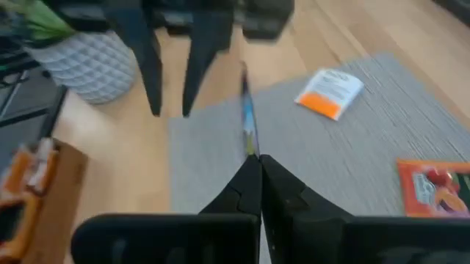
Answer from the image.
open gripper how much for the white-and-orange sachet? [inches] Just the number.
2.8
the depth at the white-and-orange sachet? [inches] Just the number.
13.6
